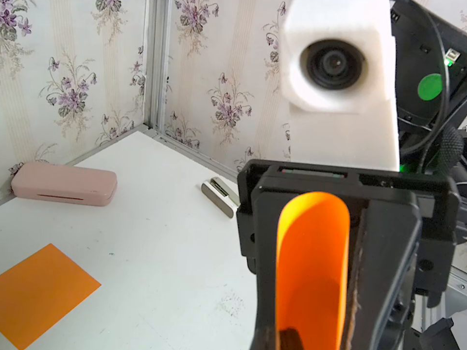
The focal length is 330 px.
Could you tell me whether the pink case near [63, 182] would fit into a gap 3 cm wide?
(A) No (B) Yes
A
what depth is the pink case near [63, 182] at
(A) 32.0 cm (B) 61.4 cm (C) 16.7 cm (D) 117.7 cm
B
